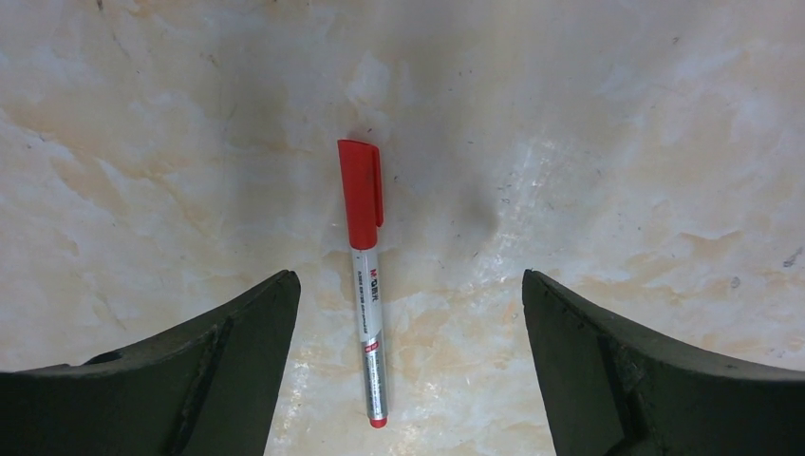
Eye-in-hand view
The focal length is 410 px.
estimated width of the red cap at pixel 359,154 = 0.5 inches
the red cap at pixel 359,154 max extent = 1.6 inches
camera depth of the red cap at pixel 359,154 = 5.7 inches
